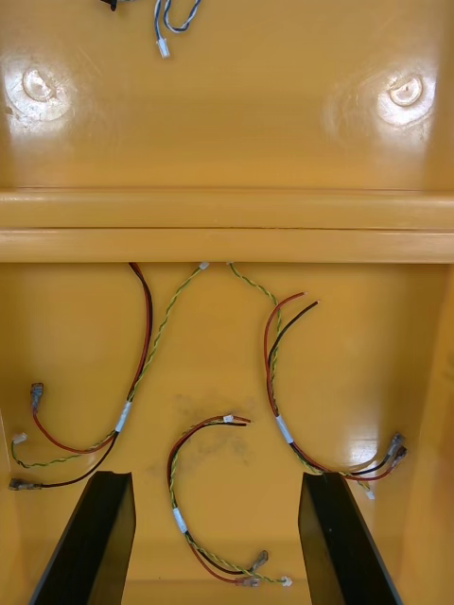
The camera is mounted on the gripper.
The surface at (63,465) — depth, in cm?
~26.7 cm.

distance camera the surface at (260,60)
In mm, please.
~203 mm.

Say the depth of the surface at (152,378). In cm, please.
~25.2 cm.

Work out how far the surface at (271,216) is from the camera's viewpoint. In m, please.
~0.164 m.

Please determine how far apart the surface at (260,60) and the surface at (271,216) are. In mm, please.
~103 mm.

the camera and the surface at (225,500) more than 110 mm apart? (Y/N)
Y.

